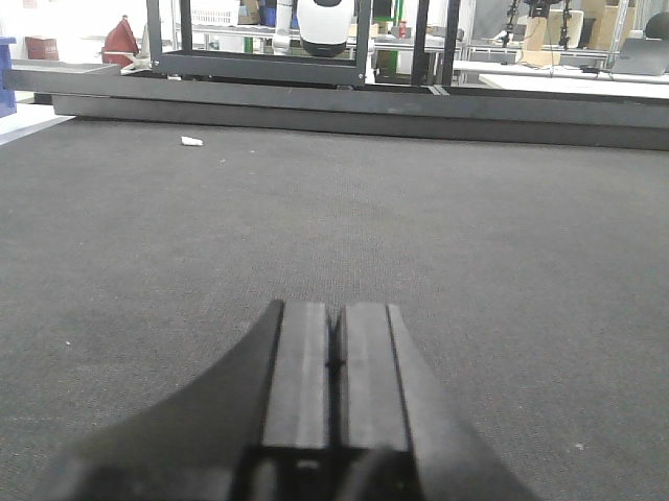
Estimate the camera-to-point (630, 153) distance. 0.922 m
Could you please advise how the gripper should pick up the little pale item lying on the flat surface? Approach it slowly from above and close the jaws gently around it, as it lies low against the surface.
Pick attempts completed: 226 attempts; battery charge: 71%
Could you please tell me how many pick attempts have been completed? A total of 226 pick attempts have been completed.
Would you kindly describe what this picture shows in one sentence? A gripper with two grey fingers held together points across a wide, nearly empty dark grey surface, with a cluttered work area of racks, tables and equipment in the background.
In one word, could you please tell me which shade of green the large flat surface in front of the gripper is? Grey
